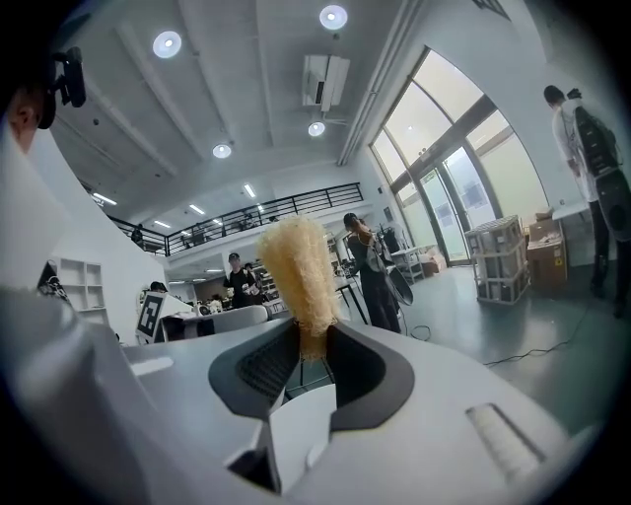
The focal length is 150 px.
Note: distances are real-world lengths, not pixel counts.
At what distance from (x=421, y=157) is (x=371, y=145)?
214.3 centimetres

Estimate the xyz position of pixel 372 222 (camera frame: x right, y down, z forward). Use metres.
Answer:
(2.068, -0.850, 5.162)

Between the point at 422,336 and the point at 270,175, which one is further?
the point at 270,175

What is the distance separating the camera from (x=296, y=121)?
3.94 metres

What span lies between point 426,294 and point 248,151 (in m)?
6.44

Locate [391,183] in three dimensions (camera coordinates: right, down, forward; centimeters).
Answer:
(239.0, -192.9, 414.0)

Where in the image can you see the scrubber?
(296, 264)

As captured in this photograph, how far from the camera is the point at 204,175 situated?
431.3 cm

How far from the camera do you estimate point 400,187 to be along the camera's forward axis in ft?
12.73

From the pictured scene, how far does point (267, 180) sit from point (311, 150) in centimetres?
204.4

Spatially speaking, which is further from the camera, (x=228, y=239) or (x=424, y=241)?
(x=228, y=239)

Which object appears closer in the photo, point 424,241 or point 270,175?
point 424,241

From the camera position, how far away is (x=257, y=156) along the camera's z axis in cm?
473.1

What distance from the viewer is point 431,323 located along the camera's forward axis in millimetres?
1398

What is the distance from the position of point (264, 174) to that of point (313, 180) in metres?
1.78

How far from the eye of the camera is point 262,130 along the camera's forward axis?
3.95 m

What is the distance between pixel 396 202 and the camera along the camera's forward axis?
4.17m

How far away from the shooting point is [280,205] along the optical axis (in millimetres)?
4942
